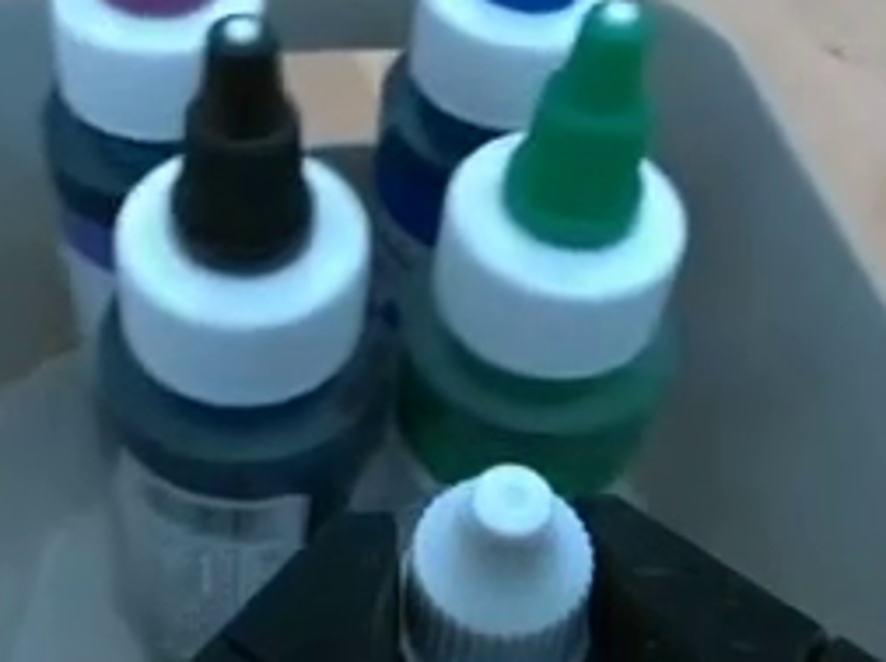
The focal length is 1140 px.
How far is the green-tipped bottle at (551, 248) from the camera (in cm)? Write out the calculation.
Real size ≈ 2.6 cm
Endpoints: (439, 242), (680, 255)
Size in the image = sqrt((680 - 439)^2 + (255 - 242)^2) = 241 px
Depth = focal length * real size / size in the image = 1140 * 2.6 / 241 = 12.3 cm
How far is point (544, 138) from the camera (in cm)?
11.6
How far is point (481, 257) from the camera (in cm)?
12.2
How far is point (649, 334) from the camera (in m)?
0.13
